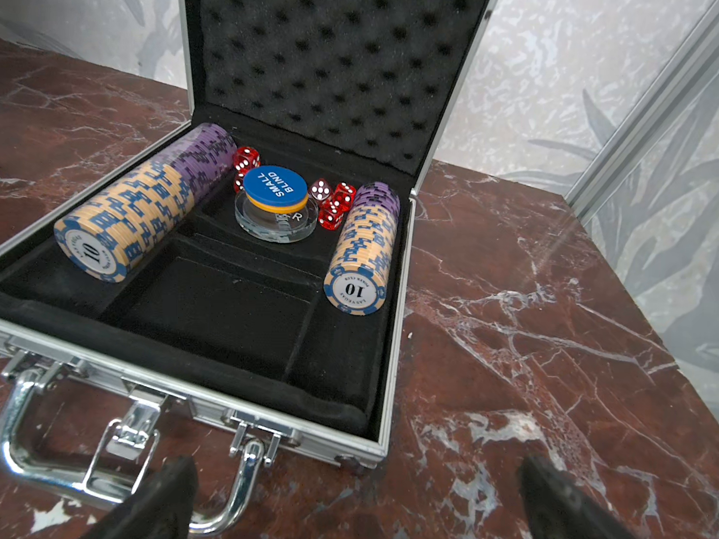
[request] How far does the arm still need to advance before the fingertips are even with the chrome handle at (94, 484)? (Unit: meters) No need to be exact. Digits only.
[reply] 0.02
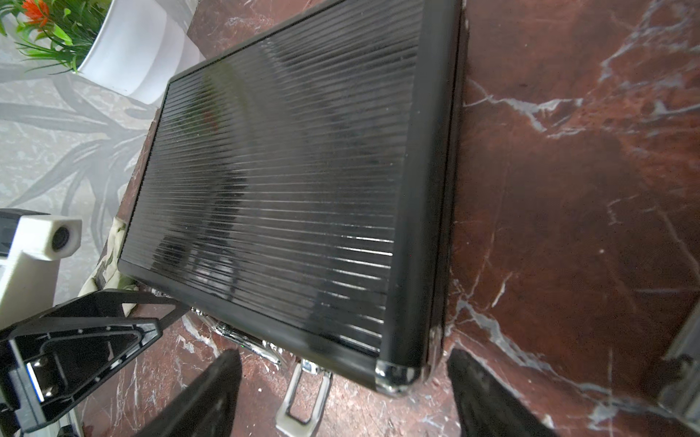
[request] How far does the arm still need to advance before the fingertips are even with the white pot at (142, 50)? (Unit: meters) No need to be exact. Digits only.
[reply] 0.28
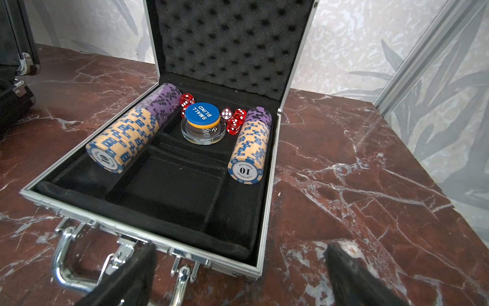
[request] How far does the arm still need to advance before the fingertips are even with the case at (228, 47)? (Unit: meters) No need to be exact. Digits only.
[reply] 0.21
